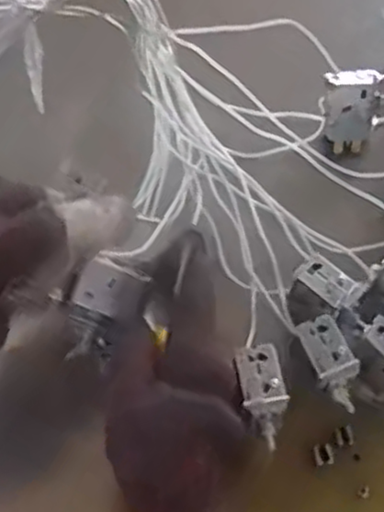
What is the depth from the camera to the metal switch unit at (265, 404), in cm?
38.2
